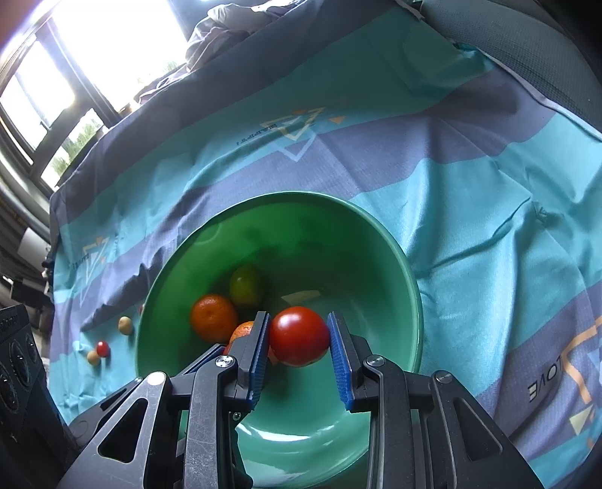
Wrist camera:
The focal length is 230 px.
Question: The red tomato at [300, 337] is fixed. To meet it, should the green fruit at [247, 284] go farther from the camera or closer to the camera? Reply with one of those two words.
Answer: closer

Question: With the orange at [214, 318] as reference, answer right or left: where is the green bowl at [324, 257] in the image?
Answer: right

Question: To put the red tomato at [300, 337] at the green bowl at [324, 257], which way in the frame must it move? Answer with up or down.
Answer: up

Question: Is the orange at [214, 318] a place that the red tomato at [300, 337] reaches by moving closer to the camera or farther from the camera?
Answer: farther

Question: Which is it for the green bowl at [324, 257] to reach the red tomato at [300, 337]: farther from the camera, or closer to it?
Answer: closer

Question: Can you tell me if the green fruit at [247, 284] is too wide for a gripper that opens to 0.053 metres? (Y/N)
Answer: N

